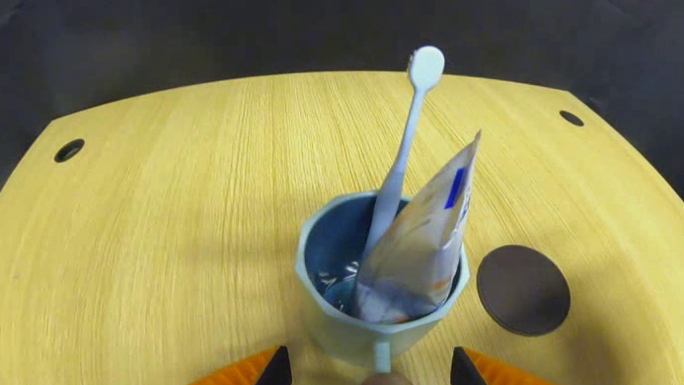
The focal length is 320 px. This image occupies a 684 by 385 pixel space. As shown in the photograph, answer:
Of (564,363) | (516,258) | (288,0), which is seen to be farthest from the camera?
(288,0)

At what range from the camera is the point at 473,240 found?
28.4 cm

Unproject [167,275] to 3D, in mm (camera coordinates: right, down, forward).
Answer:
(-155, 78, 238)

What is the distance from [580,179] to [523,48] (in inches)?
13.52

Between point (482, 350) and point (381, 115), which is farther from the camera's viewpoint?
point (381, 115)

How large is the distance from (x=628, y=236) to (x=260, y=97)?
1.943 feet

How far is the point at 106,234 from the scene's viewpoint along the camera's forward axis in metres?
0.262

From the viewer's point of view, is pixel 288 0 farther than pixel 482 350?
Yes

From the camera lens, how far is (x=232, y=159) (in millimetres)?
357

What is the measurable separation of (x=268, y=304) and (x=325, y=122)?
285 millimetres

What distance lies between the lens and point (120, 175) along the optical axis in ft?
1.073

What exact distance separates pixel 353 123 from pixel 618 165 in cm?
50.3

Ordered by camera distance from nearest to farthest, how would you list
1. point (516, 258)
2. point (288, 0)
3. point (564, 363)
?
point (564, 363) < point (516, 258) < point (288, 0)

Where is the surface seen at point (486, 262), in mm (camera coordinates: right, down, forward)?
(132, 71, 262)

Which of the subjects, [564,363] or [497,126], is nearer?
[564,363]

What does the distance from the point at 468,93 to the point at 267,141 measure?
37.6 cm

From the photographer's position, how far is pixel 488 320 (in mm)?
219

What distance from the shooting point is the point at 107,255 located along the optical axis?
244 mm

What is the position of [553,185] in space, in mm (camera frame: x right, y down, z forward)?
(284, -18, 360)

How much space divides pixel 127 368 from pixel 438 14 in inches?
25.72

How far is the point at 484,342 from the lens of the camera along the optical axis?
0.203m

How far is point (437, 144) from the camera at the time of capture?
40.1 centimetres

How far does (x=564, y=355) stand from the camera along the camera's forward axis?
0.187 m
